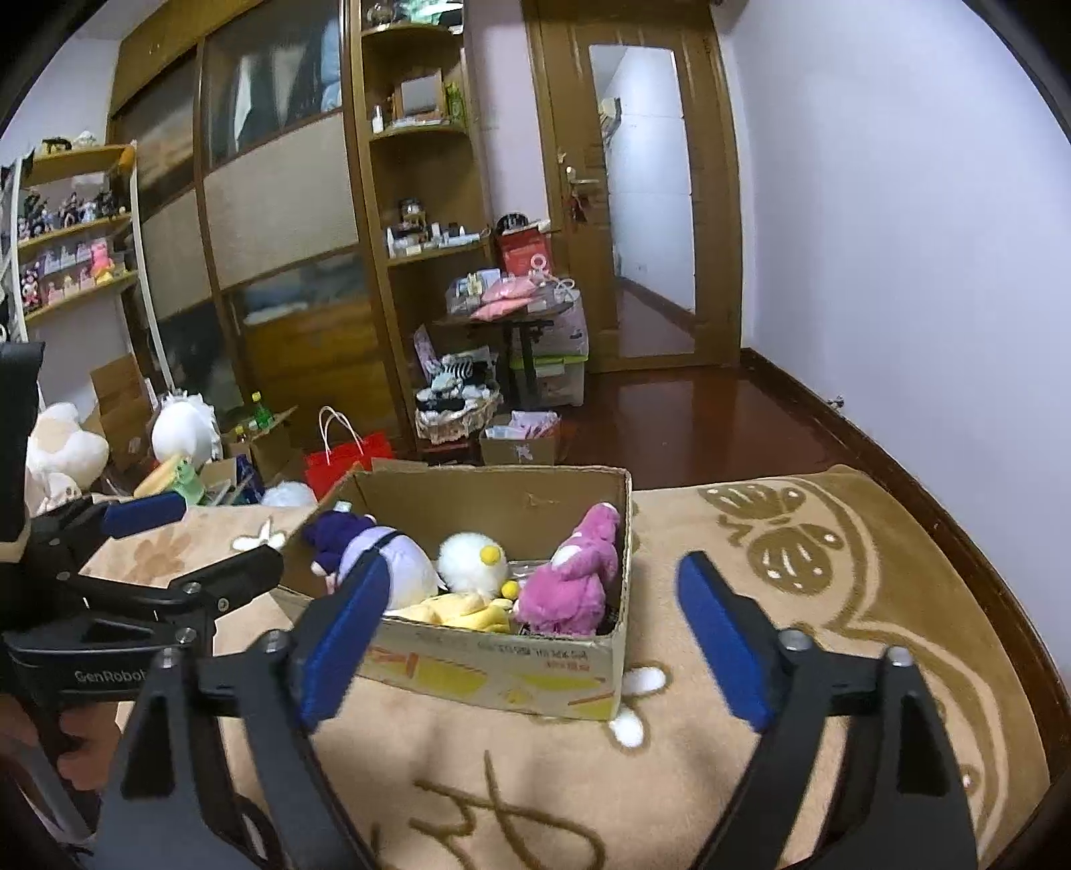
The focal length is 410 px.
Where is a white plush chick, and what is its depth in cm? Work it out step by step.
Pixel: (470, 560)
Edge pixels: (439, 555), (507, 573)
Size in the image = sqrt((507 - 439)^2 + (573 - 555)^2) = 70 px
Physical size: about 5.6 cm
Depth = focal length * physical size / size in the image = 410 * 5.6 / 70 = 32.8 cm
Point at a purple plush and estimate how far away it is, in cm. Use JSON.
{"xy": [333, 530], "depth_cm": 26.5}
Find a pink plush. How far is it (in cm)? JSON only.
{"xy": [563, 599], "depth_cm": 21.6}
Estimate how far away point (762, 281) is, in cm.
164.0
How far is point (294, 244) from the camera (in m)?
1.09
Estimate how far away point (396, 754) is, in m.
0.21
